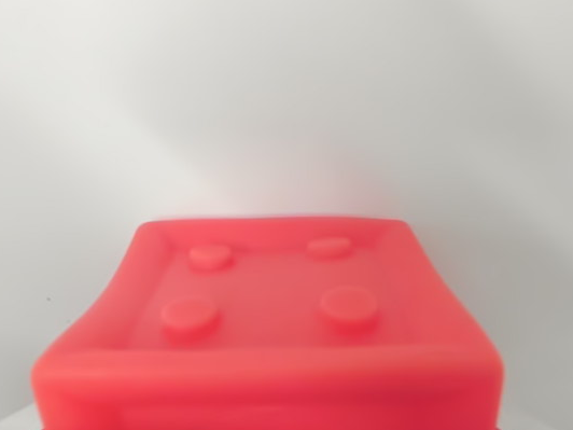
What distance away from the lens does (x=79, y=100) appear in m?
0.107

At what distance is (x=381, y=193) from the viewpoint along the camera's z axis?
112 millimetres

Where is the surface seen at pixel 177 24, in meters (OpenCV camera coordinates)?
(-0.020, -0.036, 0.103)

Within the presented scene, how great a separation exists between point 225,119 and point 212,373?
0.190 feet

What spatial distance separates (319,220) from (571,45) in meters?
0.058

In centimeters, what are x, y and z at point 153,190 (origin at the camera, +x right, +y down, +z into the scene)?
(-2.7, -0.5, 11.2)

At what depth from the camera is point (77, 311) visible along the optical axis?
120 millimetres

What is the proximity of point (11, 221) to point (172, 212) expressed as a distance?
33 mm

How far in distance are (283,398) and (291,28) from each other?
2.70 inches

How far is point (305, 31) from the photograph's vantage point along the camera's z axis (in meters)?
0.103

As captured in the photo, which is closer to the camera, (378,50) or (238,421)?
(238,421)

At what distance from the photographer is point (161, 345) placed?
2.73 inches

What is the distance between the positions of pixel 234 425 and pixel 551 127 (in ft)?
0.275

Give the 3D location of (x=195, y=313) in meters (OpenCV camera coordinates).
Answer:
(-0.012, 0.013, 0.072)

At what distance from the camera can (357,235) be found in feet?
0.328

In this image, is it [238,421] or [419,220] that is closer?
[238,421]

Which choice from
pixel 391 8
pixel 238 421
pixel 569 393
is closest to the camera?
pixel 238 421

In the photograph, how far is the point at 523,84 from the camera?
106 millimetres

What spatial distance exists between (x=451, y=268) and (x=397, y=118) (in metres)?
0.035

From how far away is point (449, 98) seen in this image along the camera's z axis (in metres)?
0.107

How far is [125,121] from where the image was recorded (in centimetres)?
10.8

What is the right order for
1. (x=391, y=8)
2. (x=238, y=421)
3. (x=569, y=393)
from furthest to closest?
(x=569, y=393)
(x=391, y=8)
(x=238, y=421)
